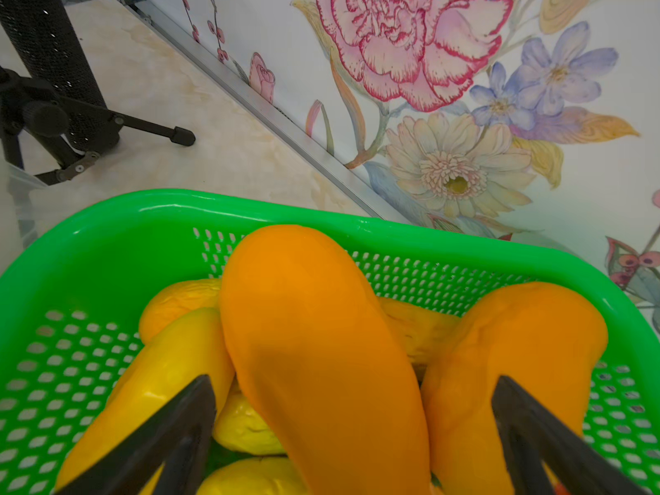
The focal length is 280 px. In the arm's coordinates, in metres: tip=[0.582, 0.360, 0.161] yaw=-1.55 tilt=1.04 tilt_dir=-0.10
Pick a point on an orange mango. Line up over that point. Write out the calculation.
Orange mango: at (313, 343)
Where the gripper would land: (345, 401)
Error right in the picture ≈ -0.016 m
Error up in the picture ≈ 0.020 m
Picture right, in the arm's axes = (cos(yaw), sin(yaw)) = (cos(-1.55), sin(-1.55)) = (0.021, -1.000)
Picture up, in the arm's axes = (-sin(yaw), cos(yaw)) = (1.000, 0.021)
Move = error right × picture right + error up × picture up = -0.016 × (0.021, -1.000) + 0.020 × (1.000, 0.021) = (0.020, 0.016) m
Target = tip + move = (0.582, 0.360) + (0.020, 0.016) = (0.602, 0.376) m
Length of the move = √(0.020² + 0.016²) = 0.026 m
Lined up already (within 0.02 m)? 0.026 ≥ 0.02, so no
